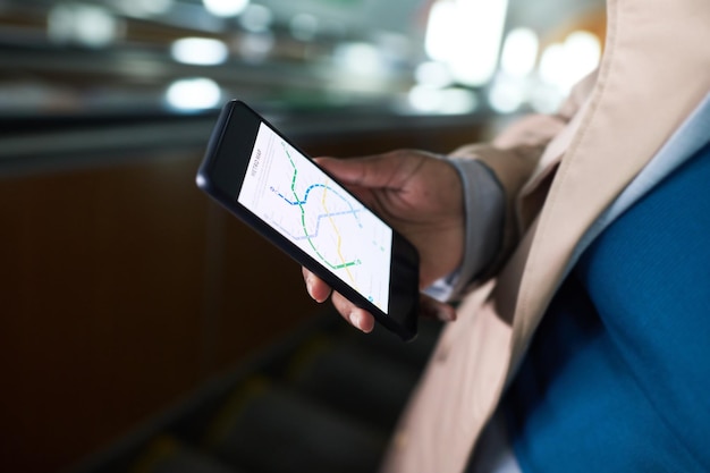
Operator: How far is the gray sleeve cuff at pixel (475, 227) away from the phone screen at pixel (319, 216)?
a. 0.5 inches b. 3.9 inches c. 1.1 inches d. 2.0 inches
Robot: b. 3.9 inches
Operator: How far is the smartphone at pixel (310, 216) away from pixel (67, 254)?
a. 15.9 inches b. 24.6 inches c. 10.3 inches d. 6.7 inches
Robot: c. 10.3 inches
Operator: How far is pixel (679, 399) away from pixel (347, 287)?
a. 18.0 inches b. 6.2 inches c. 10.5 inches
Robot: b. 6.2 inches
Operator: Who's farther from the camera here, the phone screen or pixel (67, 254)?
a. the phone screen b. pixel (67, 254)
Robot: b. pixel (67, 254)
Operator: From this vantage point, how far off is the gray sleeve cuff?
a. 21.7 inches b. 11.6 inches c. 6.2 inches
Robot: a. 21.7 inches
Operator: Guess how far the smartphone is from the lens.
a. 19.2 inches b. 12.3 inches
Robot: a. 19.2 inches
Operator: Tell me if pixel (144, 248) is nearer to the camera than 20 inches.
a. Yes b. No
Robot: b. No
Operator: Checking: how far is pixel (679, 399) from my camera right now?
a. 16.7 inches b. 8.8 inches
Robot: a. 16.7 inches
